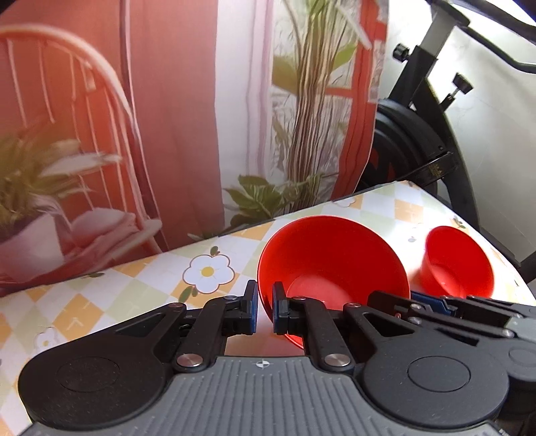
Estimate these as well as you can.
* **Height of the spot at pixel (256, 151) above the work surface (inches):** 1.3
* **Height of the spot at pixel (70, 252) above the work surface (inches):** 0.0
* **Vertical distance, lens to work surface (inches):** 9.3
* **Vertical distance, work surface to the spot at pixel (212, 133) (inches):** 3.5
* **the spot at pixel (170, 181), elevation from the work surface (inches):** 1.2
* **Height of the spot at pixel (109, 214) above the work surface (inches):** 0.8
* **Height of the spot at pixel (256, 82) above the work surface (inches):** 6.1
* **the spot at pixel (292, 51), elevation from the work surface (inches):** 8.1
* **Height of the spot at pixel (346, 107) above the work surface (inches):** 3.7
